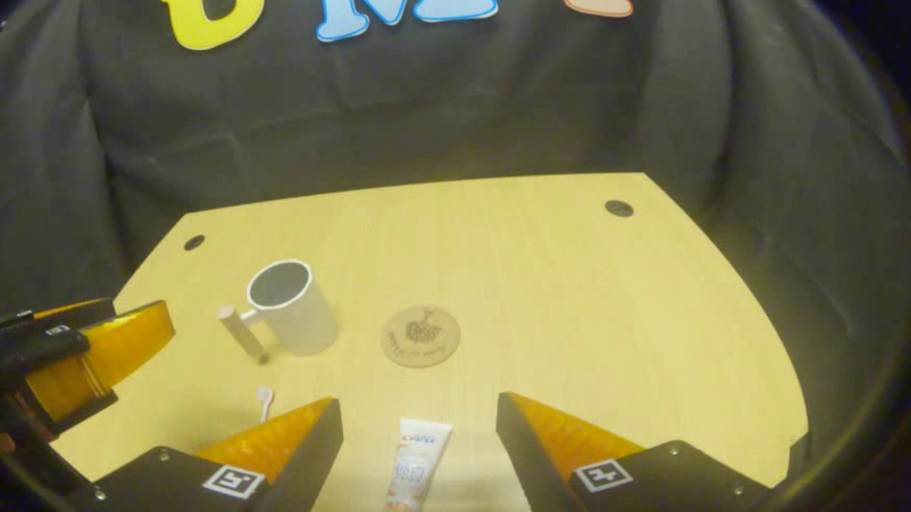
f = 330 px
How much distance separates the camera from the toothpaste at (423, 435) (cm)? 27.9 cm.
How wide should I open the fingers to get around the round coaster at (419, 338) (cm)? 9.3 cm.
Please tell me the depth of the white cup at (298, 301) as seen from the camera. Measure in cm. 32.4 cm.
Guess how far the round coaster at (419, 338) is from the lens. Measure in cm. 37.7 cm.
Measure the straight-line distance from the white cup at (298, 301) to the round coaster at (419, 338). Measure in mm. 147 mm.
